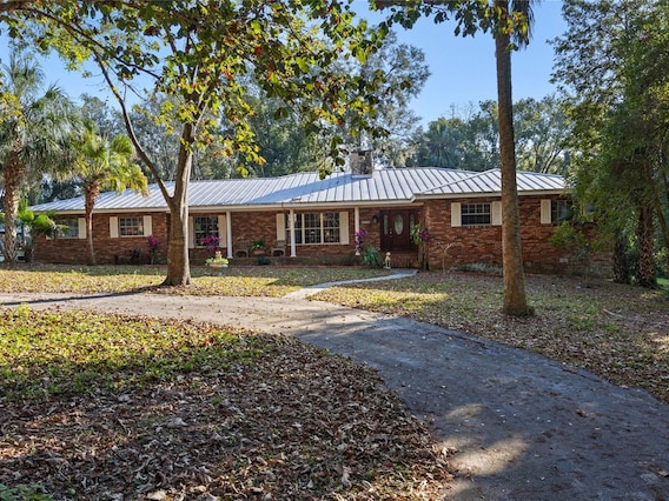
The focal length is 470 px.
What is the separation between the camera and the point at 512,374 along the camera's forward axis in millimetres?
5212

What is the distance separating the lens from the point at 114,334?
239 inches

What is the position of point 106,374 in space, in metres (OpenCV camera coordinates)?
(-2.19, 1.19, 4.45)

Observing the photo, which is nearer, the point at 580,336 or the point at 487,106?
the point at 580,336

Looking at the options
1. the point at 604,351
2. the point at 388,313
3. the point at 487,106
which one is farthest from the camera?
the point at 487,106

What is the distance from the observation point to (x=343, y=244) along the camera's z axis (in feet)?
61.1

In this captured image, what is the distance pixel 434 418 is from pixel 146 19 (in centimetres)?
379

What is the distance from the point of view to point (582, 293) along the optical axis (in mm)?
12203

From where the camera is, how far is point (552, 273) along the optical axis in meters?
16.2

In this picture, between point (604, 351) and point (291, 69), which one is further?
point (604, 351)

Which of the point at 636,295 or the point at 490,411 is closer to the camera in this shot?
the point at 490,411

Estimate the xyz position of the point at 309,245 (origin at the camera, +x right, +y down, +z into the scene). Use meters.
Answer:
(-1.03, -0.21, 18.83)

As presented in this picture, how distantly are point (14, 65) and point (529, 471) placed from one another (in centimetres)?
1891

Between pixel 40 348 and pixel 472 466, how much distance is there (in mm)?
4678

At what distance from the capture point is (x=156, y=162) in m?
37.2

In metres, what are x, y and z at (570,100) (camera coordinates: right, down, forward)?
(7.18, -4.57, 14.37)

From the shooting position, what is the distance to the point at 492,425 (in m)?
3.91

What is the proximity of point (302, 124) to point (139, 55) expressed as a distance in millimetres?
2134

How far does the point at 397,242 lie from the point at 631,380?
15.7 metres

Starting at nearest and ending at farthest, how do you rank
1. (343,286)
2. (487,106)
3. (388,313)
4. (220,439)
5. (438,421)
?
(220,439) < (438,421) < (388,313) < (343,286) < (487,106)

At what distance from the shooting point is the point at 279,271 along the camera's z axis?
1563cm

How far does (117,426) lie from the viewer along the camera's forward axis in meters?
3.38

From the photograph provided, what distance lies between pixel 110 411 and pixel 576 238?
47.6 feet
